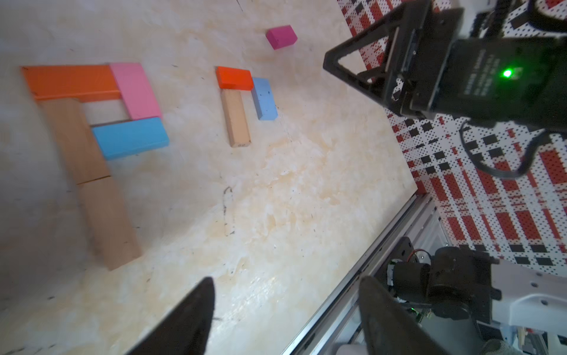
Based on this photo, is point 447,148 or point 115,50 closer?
point 115,50

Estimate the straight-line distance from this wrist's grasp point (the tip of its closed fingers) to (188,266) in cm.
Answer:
16.3

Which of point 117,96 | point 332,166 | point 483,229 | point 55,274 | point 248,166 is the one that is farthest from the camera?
point 483,229

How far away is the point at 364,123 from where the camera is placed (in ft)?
1.56

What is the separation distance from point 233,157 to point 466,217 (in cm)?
62.0

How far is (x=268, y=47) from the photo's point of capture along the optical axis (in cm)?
35.8

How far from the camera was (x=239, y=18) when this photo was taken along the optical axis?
1.107 ft

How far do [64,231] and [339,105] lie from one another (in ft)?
1.47

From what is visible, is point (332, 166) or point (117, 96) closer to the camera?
point (117, 96)

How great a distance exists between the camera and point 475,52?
144 mm

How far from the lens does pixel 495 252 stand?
1.656 ft

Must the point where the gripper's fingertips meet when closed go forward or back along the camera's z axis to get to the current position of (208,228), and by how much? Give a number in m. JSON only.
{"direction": "forward", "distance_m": 0.137}

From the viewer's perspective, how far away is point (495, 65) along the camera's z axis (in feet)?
0.45

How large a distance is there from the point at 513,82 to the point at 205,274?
30.3 cm

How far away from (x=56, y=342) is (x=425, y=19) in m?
0.35

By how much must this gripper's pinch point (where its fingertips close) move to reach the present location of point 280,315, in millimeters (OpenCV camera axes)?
(-8, 116, 159)

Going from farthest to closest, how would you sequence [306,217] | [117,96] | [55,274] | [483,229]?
[483,229] → [306,217] → [117,96] → [55,274]

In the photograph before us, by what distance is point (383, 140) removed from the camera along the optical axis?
19.84 inches

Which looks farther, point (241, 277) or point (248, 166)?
point (248, 166)

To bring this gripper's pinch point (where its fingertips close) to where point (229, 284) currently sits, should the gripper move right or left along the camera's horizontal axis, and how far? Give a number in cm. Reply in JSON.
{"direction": "left", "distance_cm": 6.6}

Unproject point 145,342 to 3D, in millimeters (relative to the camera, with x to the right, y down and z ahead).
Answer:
(-43, 47, 60)

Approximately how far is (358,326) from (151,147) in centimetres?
37.5

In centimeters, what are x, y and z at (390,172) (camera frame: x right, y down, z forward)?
(25.5, -0.7, 48.8)

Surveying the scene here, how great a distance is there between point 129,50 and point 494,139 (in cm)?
69.4

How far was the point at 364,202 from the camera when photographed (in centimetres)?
40.4

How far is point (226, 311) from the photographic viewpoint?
0.730 feet

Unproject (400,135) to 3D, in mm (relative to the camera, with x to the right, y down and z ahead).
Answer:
(333, -108, 584)
